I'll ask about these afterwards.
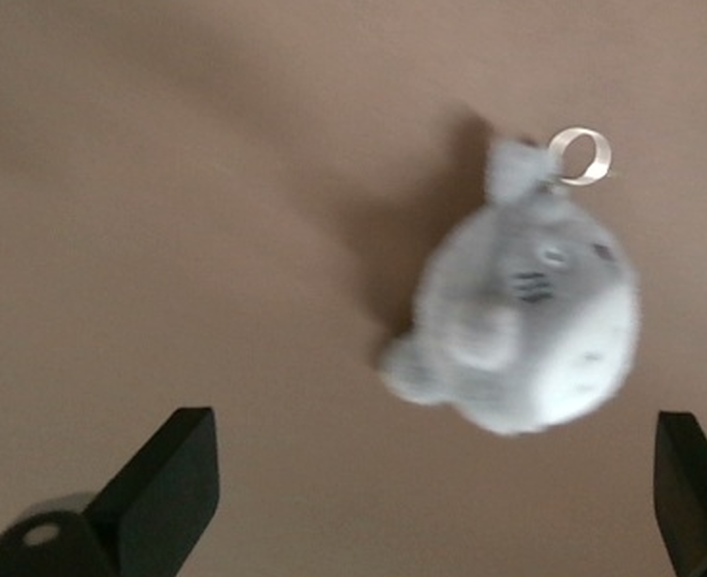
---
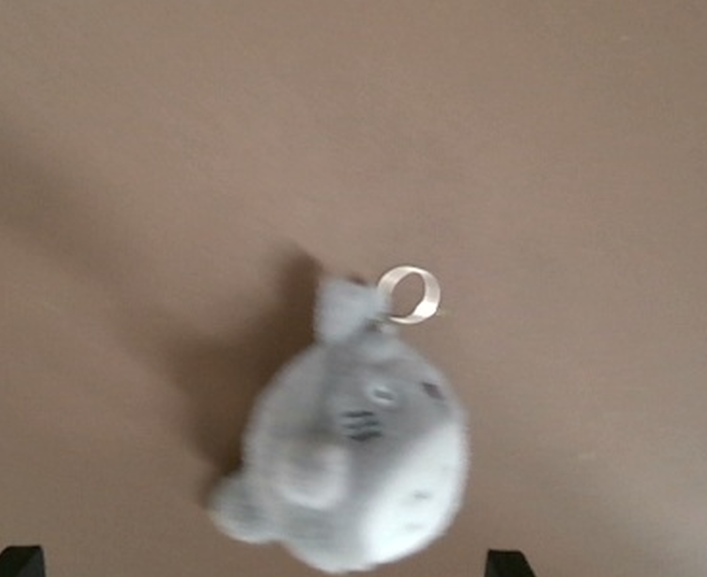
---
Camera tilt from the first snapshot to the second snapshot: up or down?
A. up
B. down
A
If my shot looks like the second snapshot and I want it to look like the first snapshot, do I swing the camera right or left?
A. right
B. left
B
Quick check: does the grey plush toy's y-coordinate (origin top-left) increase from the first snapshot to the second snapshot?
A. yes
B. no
A
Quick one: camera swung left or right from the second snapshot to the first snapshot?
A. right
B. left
B
